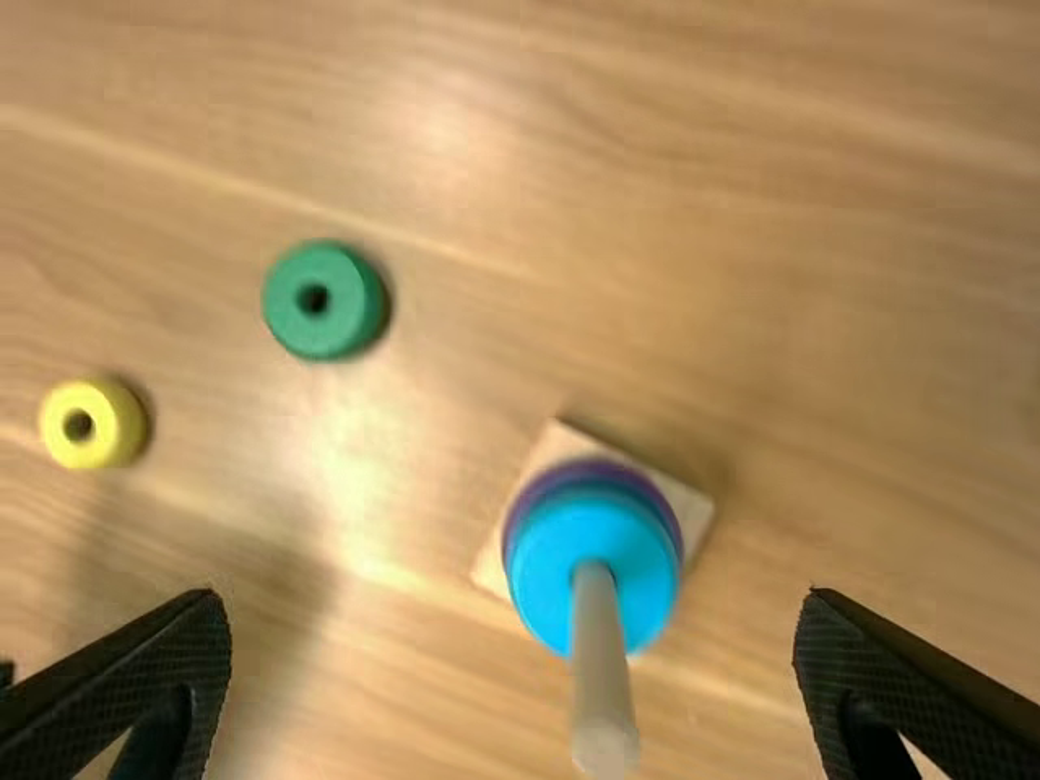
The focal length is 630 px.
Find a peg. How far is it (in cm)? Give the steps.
Pixel: (597, 652)
Opposite edges: (572, 671), (628, 671)
Apparent size = 628 − 572 = 56 px
True size ≈ 1.4 cm
Depth = focal length × true size ÷ apparent size = 630 × 1.4 ÷ 56 = 15.8 cm
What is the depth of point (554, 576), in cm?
23.7
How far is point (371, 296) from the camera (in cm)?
29.6
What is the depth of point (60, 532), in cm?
33.5
